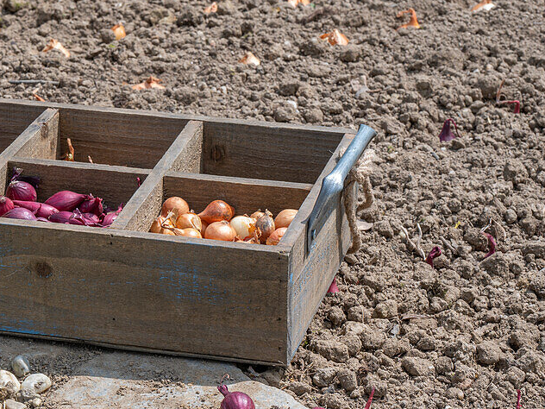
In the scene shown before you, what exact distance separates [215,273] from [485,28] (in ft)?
11.0

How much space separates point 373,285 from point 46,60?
8.87 ft

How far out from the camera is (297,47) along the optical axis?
5843 millimetres

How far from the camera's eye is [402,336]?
3658mm

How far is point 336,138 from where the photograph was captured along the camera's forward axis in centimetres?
395

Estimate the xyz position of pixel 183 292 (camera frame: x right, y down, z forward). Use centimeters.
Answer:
(-28, 28, 321)

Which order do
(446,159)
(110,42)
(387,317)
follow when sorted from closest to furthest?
(387,317) → (446,159) → (110,42)

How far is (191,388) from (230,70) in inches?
109

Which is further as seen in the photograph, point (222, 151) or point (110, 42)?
point (110, 42)

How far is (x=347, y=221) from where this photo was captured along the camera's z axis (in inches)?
149

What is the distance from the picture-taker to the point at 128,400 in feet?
10.3

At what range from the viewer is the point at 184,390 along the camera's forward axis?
10.5 feet

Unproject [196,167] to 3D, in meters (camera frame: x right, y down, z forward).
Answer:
(-0.31, -0.15, 4.07)

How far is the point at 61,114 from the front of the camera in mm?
4141

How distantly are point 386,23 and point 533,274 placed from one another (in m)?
2.51

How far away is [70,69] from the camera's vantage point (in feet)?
18.5

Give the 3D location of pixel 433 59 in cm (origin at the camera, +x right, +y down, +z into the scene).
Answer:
(87, -78, 560)

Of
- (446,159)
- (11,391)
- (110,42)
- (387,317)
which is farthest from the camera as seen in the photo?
(110,42)

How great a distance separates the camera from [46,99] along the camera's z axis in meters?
5.36

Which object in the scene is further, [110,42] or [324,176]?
[110,42]

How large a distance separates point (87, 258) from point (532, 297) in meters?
1.70

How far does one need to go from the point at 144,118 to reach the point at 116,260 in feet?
3.34

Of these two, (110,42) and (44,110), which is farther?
(110,42)
